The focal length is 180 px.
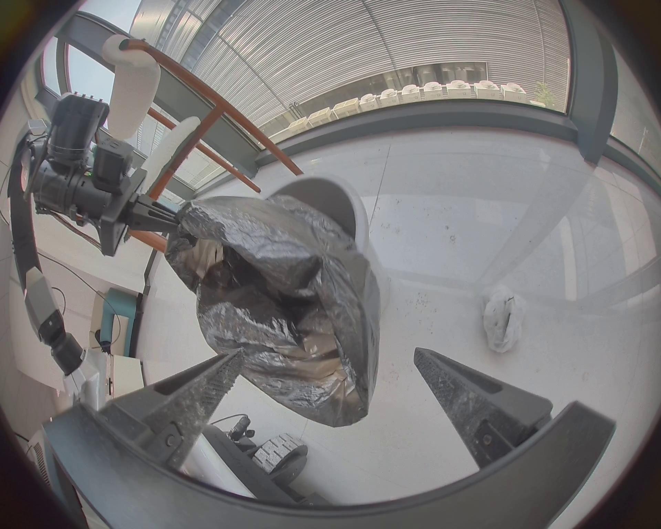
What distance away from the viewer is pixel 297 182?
241mm

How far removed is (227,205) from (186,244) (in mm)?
125

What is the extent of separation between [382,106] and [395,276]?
621 mm

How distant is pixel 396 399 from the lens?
27.6 cm

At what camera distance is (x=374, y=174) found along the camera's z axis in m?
0.491

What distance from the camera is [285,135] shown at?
78.0 centimetres

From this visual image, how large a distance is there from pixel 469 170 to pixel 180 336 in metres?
1.456

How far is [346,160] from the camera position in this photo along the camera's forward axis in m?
0.579

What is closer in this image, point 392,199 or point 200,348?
point 392,199

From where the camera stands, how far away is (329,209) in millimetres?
265

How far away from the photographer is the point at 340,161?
591mm

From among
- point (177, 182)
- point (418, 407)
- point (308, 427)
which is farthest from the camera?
point (177, 182)

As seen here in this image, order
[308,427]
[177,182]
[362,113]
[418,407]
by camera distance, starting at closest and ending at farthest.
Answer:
[418,407]
[308,427]
[362,113]
[177,182]

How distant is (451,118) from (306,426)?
0.935 m

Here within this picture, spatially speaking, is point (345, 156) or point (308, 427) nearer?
point (308, 427)

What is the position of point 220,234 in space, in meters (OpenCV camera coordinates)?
(-0.073, -0.020, 0.107)

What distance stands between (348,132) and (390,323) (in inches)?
26.40

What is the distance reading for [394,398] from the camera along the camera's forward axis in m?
0.278

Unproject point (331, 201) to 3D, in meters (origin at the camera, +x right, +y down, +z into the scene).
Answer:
(0.001, -0.089, 0.244)

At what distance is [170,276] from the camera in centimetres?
128.3

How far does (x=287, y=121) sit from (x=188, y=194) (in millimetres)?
1769

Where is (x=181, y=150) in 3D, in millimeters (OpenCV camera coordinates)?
(-398, -306, 339)

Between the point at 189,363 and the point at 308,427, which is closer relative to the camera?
the point at 308,427
